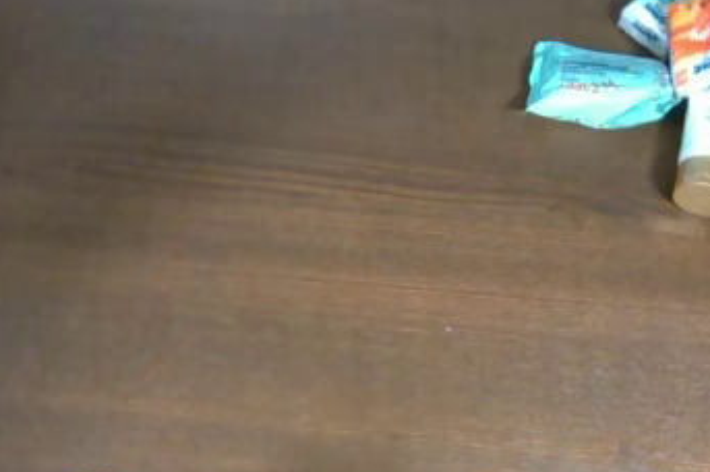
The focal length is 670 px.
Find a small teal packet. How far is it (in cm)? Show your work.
Position in the image: (599, 90)
Edges: (531, 77), (678, 103)
Size in the image = sqrt((678 - 531)^2 + (103 - 77)^2) = 149 px
Actual size: about 11.6 cm
Depth = focal length * actual size / size in the image = 670 * 11.6 / 149 = 52.2 cm
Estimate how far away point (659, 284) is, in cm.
50.4
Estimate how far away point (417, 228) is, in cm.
51.0
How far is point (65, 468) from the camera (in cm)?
44.0
